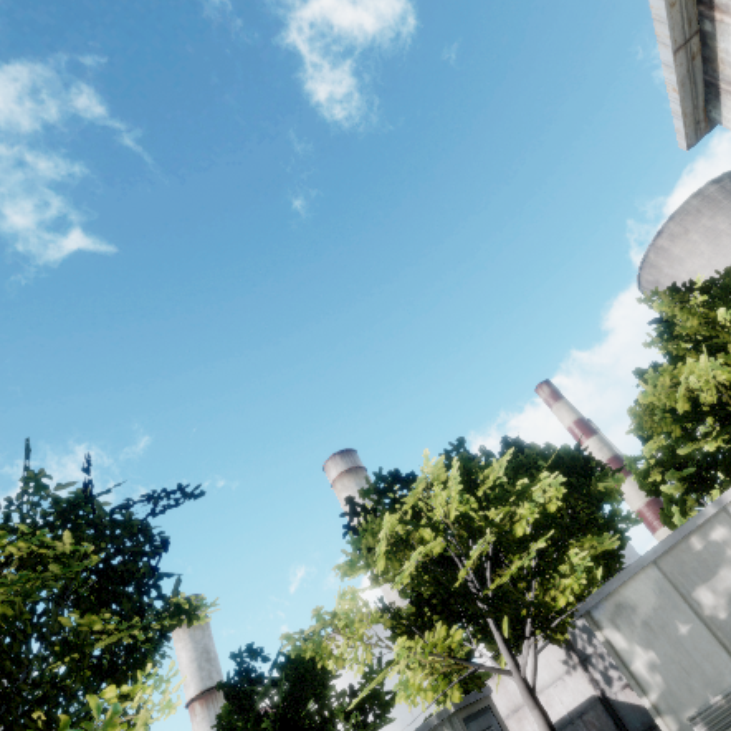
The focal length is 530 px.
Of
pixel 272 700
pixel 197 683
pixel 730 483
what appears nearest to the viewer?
pixel 730 483

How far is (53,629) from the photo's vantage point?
8881 mm

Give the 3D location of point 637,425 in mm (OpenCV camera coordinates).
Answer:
(8348, 1817, 15382)

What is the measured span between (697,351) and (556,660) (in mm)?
10312

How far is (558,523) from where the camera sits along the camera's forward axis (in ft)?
33.6

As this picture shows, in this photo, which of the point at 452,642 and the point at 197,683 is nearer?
the point at 452,642

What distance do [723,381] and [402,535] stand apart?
978 centimetres

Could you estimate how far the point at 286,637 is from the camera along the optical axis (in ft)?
36.8

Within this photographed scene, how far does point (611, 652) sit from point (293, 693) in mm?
14840

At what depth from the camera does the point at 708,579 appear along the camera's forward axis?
9.61 metres

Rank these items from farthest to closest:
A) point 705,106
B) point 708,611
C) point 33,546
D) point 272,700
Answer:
point 272,700 > point 705,106 > point 708,611 > point 33,546

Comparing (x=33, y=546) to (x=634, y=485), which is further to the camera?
(x=634, y=485)

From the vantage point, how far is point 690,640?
951 centimetres

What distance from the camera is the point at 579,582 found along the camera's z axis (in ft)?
32.9

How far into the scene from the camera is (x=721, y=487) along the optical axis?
52.1ft

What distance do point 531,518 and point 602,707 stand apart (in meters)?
6.85

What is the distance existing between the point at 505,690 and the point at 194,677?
8029 centimetres

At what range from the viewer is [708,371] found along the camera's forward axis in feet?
42.8

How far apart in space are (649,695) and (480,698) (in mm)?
4273

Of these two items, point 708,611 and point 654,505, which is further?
point 654,505

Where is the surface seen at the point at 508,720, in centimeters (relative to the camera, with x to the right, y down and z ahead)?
(395, 950, 1430)

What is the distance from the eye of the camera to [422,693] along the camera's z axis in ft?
34.2

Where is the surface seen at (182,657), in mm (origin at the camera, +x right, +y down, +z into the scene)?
(-26088, 42711, 83091)
